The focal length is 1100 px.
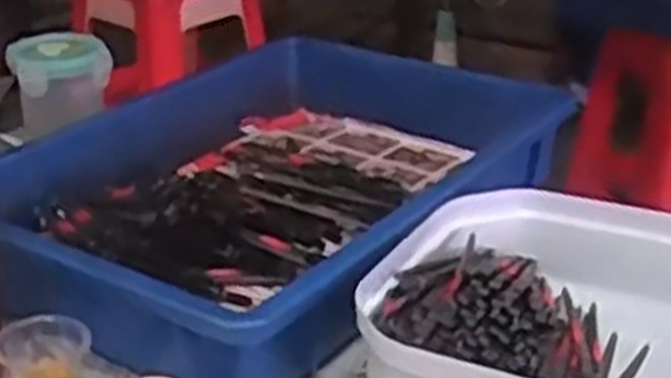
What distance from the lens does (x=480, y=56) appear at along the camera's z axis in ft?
9.035

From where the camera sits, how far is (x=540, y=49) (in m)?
2.775

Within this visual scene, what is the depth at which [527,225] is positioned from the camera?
0.724m

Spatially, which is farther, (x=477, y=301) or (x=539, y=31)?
(x=539, y=31)

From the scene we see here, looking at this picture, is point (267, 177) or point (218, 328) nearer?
point (218, 328)

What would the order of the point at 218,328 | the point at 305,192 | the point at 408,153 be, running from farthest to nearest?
the point at 408,153, the point at 305,192, the point at 218,328

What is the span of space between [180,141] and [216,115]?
0.044 meters

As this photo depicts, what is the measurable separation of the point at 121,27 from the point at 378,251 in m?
1.690

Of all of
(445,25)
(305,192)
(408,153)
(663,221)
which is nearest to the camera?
(663,221)

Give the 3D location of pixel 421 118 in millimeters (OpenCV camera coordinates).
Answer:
(74, -61, 964)

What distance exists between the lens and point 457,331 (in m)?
0.617

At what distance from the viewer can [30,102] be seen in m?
0.898

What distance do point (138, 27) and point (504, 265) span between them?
167.1 centimetres

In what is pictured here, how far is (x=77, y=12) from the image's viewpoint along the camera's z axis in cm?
255.8

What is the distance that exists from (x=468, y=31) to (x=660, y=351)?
2.096 metres

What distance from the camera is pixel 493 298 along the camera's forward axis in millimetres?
628

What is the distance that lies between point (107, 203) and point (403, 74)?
0.312 m

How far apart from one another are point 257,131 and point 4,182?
10.64 inches

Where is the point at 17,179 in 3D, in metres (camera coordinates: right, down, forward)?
(-0.226, -0.007, 0.771)

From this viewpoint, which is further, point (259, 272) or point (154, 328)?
point (259, 272)

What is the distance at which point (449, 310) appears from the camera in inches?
24.47

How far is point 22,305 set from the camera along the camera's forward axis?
684 millimetres

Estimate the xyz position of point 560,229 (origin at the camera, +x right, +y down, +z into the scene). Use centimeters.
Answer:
(14.4, 2.6, 71.7)
